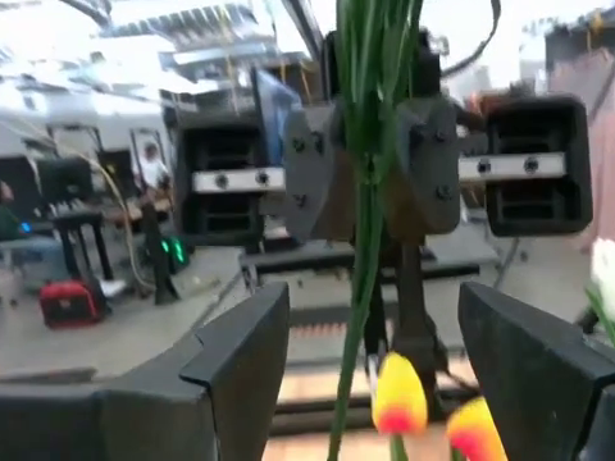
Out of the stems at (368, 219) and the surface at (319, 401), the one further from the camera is the surface at (319, 401).
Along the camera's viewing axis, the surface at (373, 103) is 0.11 metres out.
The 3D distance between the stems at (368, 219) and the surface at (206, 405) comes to 0.09 metres.
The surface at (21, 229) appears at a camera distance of 4.43 metres.
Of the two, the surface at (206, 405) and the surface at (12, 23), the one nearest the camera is the surface at (206, 405).
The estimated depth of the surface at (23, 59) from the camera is 4.80 metres.
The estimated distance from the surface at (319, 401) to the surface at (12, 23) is 5.34 metres.
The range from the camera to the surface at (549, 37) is 4.10 metres.
